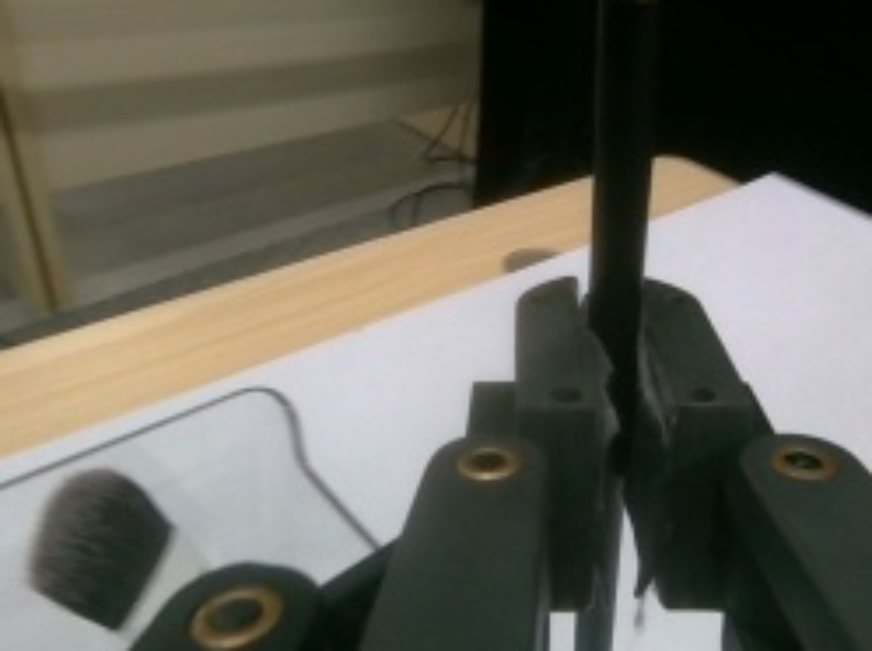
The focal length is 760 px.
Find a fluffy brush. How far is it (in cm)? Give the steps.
Location: (99, 540)
Endpoints: (42, 515), (152, 570)
Span in pixels = √((152 − 42)² + (570 − 515)²) = 123 px
Actual span ≈ 1.9 cm
Depth = focal length × actual span ÷ span in pixels = 760 × 1.9 ÷ 123 = 11.7 cm
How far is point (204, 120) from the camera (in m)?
1.427
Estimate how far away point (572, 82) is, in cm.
146.1
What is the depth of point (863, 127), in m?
1.021
